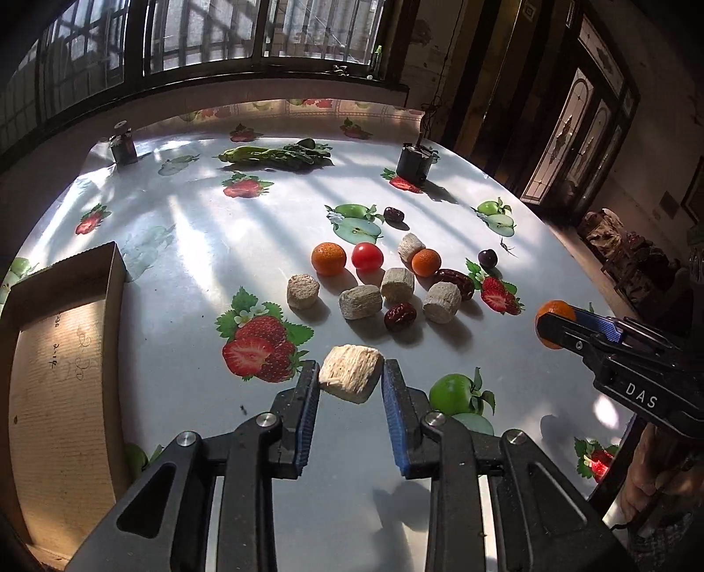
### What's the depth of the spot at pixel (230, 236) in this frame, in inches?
around 10.8 inches

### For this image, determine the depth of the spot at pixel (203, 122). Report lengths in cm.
around 46.9 centimetres

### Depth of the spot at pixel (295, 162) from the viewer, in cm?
around 39.4 centimetres

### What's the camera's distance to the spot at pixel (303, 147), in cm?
around 41.4 centimetres

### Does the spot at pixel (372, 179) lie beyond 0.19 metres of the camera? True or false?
true

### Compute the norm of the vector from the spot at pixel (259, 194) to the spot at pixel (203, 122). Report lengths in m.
around 0.373 metres

